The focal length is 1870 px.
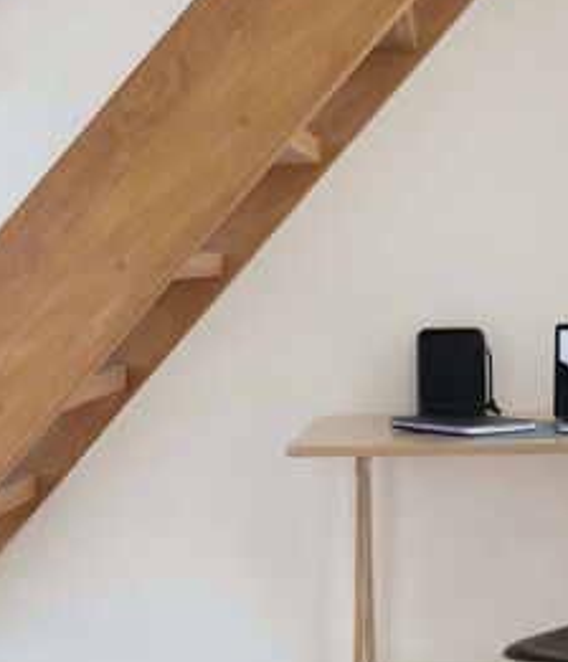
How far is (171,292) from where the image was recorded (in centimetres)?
386

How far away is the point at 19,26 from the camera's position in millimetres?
3950

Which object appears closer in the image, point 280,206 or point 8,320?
point 8,320

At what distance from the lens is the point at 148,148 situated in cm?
280

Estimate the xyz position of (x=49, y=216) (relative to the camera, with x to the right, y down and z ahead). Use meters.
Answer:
(-0.35, -0.17, 2.81)

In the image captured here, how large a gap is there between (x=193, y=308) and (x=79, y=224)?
3.57ft

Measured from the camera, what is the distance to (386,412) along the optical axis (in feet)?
13.0

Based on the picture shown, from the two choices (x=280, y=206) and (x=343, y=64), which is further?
(x=280, y=206)

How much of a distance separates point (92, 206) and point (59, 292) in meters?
0.14

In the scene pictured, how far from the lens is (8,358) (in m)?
2.83

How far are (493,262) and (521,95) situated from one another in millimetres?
355

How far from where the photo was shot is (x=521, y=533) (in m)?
3.94

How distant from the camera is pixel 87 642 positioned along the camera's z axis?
4.01m

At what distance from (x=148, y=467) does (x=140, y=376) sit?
8.5 inches

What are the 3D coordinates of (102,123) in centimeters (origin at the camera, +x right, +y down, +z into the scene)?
(-27, -31, 281)

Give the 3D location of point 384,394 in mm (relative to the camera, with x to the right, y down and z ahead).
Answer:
(211, 133, 3937)

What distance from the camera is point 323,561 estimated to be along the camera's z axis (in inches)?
156

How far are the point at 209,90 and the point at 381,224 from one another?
3.86 ft

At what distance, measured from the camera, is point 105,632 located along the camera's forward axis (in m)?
4.01

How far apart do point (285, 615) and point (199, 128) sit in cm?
149
